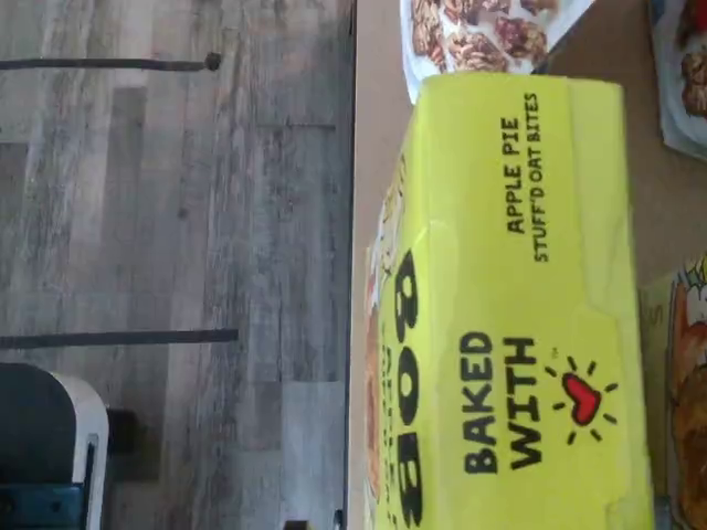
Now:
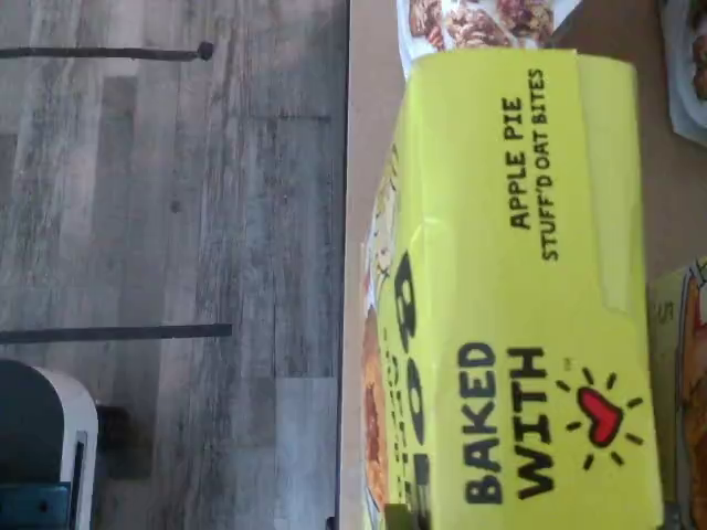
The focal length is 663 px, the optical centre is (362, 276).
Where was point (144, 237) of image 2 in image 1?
[152, 244]
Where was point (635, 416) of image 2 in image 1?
[611, 399]
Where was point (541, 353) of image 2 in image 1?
[533, 343]
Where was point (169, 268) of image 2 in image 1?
[177, 275]
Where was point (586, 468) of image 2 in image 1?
[569, 443]
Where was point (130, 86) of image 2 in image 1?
[140, 96]
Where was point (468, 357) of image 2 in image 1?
[469, 344]
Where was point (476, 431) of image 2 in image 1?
[475, 410]
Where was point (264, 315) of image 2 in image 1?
[270, 320]
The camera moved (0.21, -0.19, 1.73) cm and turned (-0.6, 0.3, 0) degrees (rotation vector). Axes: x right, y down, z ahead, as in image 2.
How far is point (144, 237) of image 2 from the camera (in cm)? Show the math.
Match in image 1: (152, 244)
Lens distortion: small
Without the rotation = (152, 244) rotated by (0.6, -0.3, 0) degrees = (148, 237)
Disparity in x = 148 - 144 = 4 px, too small to triangulate
Estimated depth ~ 103.1 cm
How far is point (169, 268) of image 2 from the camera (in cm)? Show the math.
Match in image 1: (177, 275)
Lens distortion: small
Without the rotation = (177, 275) rotated by (0.6, -0.3, 0) degrees = (173, 268)
Disparity in x = 173 - 169 = 4 px, too small to triangulate
Estimated depth ~ 102.1 cm
